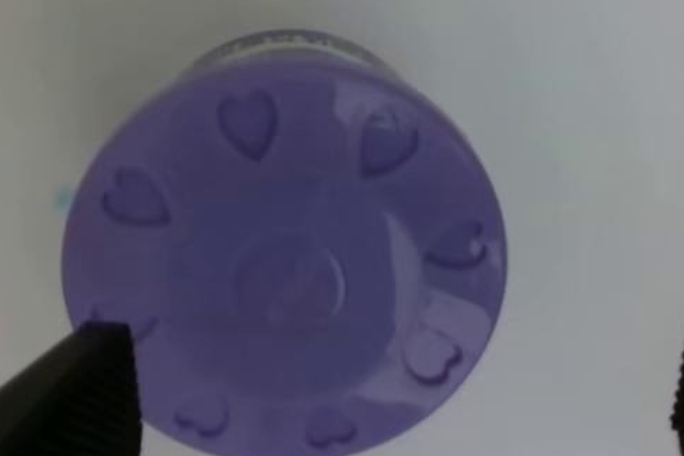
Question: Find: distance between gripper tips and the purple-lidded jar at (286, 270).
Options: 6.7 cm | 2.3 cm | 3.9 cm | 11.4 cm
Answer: 2.3 cm

